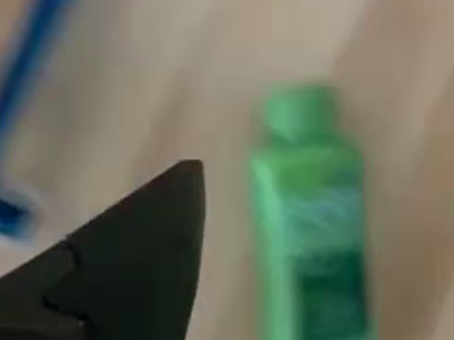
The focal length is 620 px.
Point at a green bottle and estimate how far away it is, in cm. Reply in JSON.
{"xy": [314, 236], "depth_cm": 19.7}
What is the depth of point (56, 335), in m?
0.052
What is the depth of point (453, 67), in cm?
23.5
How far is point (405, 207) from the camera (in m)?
0.233
